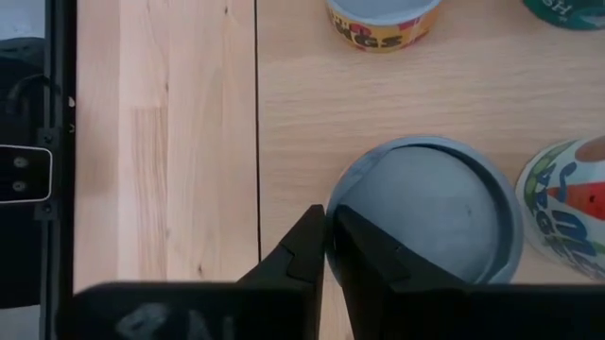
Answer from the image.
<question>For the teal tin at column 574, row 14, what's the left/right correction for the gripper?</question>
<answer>Right: 0.113 meters.</answer>
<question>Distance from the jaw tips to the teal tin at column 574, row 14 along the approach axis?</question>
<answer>0.059 meters.</answer>
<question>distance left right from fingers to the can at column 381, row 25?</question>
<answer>Right: 0.024 meters.</answer>
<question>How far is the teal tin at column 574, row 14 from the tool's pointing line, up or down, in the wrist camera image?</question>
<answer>Up: 0.074 meters.</answer>
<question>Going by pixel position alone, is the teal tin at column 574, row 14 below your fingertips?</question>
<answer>No.</answer>
